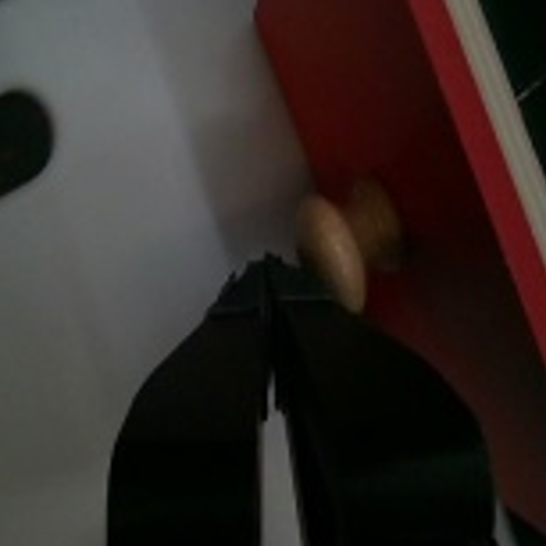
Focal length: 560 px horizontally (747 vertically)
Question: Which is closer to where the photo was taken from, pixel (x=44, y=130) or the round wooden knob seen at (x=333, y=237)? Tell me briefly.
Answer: Should be the round wooden knob seen at (x=333, y=237).

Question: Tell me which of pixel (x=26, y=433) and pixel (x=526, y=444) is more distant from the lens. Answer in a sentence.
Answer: Pixel (x=26, y=433), it's more distant.

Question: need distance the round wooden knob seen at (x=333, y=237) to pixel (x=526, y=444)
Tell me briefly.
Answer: Straight line: 5.3 cm.

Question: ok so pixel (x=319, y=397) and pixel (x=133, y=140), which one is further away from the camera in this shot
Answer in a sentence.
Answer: Pixel (x=133, y=140) is further away.

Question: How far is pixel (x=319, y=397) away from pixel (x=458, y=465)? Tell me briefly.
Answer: Best guess: 2.2 cm.

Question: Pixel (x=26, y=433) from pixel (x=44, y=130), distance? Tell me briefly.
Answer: Best guess: 7.2 cm.

